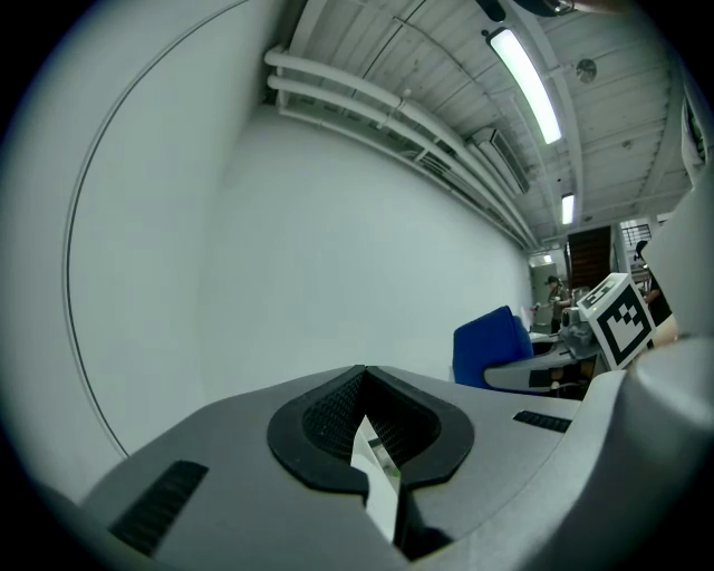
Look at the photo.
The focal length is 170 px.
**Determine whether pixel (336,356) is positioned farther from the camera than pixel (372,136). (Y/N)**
N

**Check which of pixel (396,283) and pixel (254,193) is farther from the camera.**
pixel (396,283)

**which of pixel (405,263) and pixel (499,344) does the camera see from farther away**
pixel (405,263)

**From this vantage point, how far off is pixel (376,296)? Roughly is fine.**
approximately 113 cm

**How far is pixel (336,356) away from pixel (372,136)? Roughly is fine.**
approximately 186 cm

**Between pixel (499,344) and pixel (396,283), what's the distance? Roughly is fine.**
approximately 107 cm

